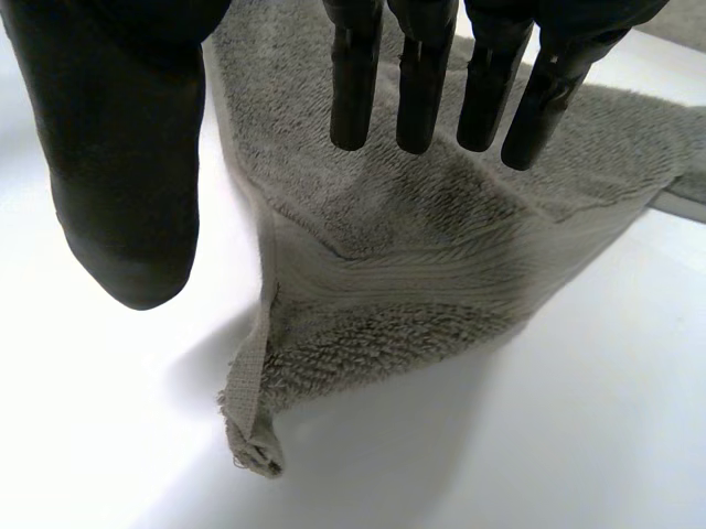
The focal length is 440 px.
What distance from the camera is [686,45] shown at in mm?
591

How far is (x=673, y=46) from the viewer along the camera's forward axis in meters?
0.58

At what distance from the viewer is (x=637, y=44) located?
0.57 metres
